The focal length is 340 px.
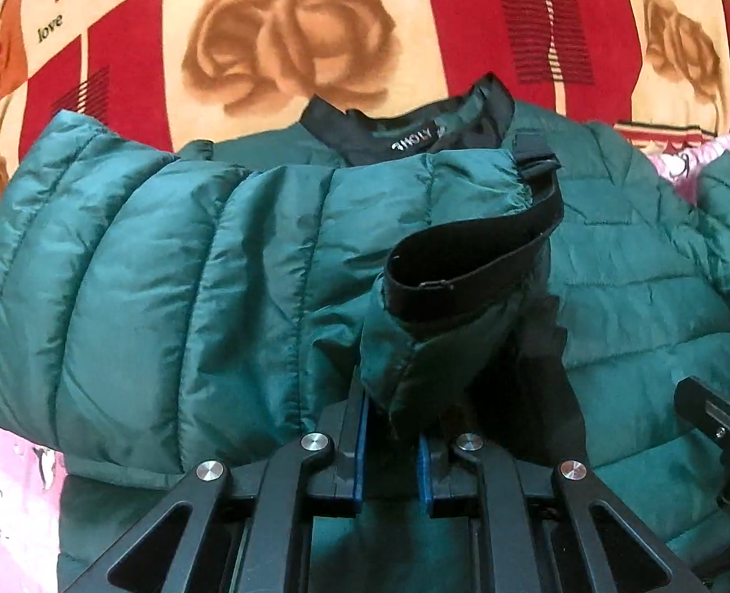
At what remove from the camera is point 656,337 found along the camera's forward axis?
0.135m

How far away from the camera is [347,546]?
9.2 centimetres

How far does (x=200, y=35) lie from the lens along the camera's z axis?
225 millimetres

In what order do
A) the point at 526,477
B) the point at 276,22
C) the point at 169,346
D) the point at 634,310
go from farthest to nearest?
the point at 276,22
the point at 634,310
the point at 169,346
the point at 526,477

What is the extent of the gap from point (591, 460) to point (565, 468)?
0.216ft

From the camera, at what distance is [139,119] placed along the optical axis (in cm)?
25.6

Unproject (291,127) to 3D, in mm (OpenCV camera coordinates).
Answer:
(-64, -142, 258)

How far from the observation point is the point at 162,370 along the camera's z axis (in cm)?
9.2

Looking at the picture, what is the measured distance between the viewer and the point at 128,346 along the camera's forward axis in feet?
0.299

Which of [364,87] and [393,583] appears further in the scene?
[364,87]

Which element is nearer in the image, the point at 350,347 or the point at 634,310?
the point at 350,347

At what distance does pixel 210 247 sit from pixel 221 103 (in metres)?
0.226

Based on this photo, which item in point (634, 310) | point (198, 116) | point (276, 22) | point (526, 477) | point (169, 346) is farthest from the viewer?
point (198, 116)

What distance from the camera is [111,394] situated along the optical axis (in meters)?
0.087

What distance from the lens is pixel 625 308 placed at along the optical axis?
0.487 feet

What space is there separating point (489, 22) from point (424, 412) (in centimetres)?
33.9

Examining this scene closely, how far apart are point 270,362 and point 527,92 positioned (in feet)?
1.051

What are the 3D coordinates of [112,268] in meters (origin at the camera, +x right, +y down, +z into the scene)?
(-0.094, -0.010, 0.100)

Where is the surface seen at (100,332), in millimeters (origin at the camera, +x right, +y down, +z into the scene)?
(-91, 12, 90)

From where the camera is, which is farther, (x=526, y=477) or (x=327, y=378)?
(x=327, y=378)

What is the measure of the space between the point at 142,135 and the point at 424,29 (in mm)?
290

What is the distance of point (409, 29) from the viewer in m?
0.234

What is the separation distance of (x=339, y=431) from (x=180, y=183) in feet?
0.377
